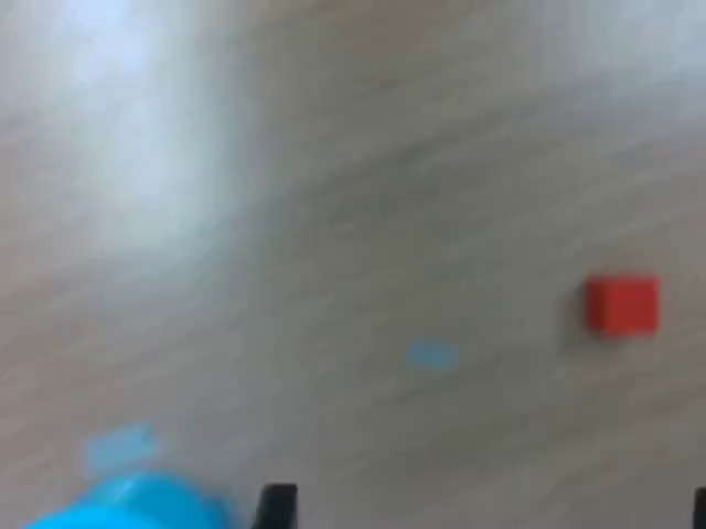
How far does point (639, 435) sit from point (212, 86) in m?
0.278

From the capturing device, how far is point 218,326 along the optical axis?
0.338 meters

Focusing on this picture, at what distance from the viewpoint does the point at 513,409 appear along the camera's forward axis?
0.345 meters

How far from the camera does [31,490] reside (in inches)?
13.27

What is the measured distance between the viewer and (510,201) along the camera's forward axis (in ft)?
1.118

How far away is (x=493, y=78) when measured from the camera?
338mm

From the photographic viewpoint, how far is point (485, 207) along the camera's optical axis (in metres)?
0.340

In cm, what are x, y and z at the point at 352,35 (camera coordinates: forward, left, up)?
(33.6, 0.0, 11.4)

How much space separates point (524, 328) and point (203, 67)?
20.7cm

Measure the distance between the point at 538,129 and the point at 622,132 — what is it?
0.138ft

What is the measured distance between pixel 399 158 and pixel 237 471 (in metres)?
0.177

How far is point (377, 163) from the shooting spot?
1.109 feet

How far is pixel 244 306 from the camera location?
1.110 ft

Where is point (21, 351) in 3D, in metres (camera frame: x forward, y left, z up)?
(0.335, 0.163, -0.042)

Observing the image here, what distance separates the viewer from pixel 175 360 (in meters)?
0.338

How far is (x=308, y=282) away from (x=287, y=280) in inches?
0.42

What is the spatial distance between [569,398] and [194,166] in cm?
22.2

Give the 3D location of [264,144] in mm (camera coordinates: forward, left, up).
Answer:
(336, 44, 61)
